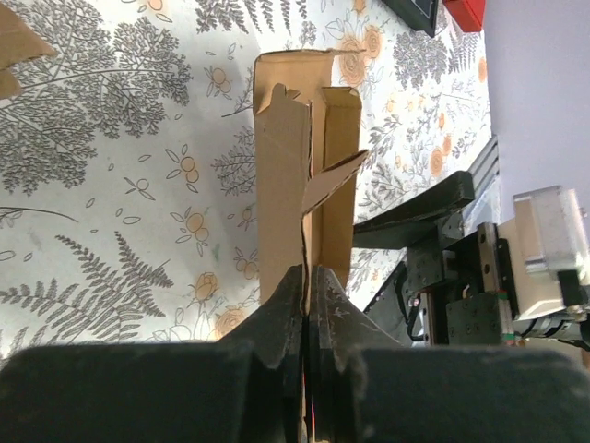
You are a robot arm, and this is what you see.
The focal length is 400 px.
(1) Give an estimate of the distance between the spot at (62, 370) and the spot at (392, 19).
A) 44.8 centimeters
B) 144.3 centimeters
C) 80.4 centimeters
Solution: A) 44.8 centimeters
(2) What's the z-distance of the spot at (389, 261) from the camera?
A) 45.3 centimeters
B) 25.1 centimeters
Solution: A) 45.3 centimeters
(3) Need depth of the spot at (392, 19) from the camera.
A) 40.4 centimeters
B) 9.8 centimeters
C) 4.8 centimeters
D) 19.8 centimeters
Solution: A) 40.4 centimeters
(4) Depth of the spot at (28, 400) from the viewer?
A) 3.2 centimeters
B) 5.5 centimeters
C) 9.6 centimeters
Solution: A) 3.2 centimeters
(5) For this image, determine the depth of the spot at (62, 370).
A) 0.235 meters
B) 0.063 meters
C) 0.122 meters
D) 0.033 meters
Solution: D) 0.033 meters
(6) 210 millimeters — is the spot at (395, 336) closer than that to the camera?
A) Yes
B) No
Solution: B) No
